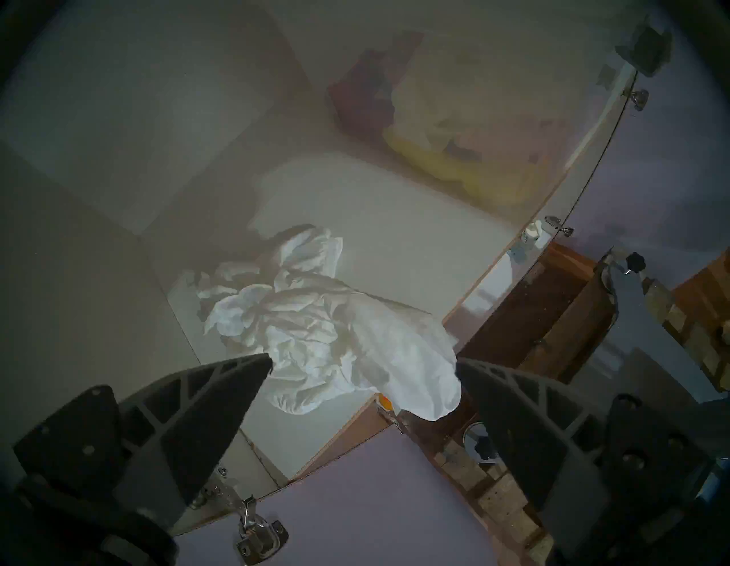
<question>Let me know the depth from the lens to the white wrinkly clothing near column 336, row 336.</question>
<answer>26.0 centimeters from the camera.</answer>
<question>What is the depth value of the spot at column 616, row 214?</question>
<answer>Around 72.4 centimeters.</answer>
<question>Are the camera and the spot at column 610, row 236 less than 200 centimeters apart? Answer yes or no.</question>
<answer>yes</answer>
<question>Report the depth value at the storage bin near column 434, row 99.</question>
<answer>Roughly 24.7 centimeters from the viewpoint.</answer>
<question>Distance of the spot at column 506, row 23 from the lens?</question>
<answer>Depth: 13.2 centimeters.</answer>
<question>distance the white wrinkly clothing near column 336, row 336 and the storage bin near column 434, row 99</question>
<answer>Around 24.4 centimeters, point to point.</answer>
